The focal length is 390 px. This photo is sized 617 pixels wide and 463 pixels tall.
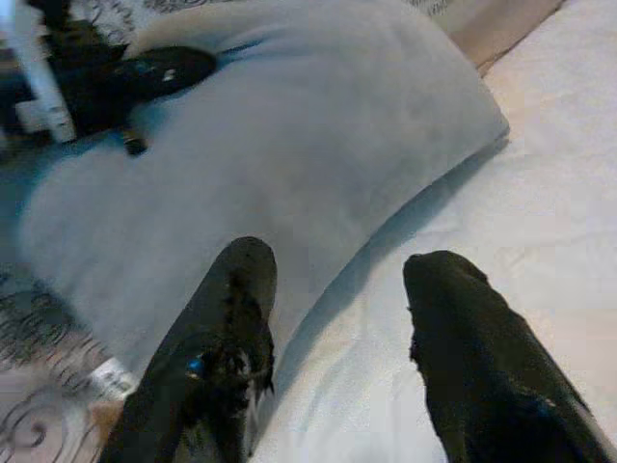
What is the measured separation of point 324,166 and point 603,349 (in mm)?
198

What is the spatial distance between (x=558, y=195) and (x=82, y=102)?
0.362 meters

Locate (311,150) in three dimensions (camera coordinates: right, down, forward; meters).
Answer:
(0.002, -0.051, 0.259)

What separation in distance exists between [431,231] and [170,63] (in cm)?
24.2

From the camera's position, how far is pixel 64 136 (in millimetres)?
242

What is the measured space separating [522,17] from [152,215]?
638 millimetres

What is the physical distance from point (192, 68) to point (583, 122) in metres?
0.377

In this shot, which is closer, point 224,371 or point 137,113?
point 224,371

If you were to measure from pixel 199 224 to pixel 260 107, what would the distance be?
0.288ft

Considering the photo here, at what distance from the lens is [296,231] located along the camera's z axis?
0.253 m

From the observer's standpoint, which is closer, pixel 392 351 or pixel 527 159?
pixel 392 351

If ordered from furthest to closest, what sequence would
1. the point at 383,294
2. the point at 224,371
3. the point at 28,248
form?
the point at 383,294
the point at 28,248
the point at 224,371

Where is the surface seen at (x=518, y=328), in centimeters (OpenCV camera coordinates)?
(3.7, 1.8, 6.8)

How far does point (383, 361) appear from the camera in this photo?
26.3 centimetres

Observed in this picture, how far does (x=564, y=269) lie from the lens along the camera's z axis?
0.272 m

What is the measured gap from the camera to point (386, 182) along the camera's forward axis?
29.0 cm

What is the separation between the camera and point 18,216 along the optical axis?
0.794 feet

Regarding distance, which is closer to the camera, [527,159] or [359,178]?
[359,178]

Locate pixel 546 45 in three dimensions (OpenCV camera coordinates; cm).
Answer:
(33.5, -25.6, 54.9)

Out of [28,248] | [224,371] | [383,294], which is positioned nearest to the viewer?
[224,371]

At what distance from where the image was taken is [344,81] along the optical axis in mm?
277

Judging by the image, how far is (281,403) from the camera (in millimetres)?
265

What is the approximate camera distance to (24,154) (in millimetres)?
246
